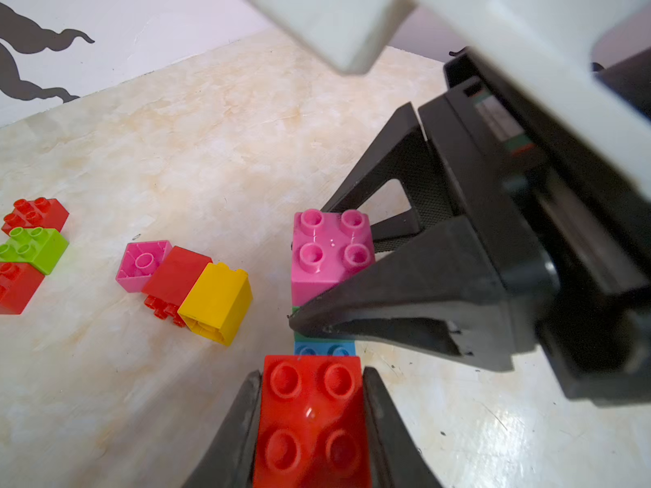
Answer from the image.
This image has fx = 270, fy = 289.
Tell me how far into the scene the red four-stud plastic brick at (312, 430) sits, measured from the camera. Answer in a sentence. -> Along the camera's viewing axis, the red four-stud plastic brick at (312, 430) is 7.5 cm out.
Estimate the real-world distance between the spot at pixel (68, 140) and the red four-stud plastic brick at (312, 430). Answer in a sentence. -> In the real scene, the spot at pixel (68, 140) and the red four-stud plastic brick at (312, 430) are separated by 42.2 cm, point to point.
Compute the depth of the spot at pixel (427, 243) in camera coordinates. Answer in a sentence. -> The spot at pixel (427, 243) has a depth from the camera of 7.8 cm.
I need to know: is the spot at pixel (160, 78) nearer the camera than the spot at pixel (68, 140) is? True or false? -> false
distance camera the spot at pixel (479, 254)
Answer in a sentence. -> The camera is separated from the spot at pixel (479, 254) by 6.6 cm.
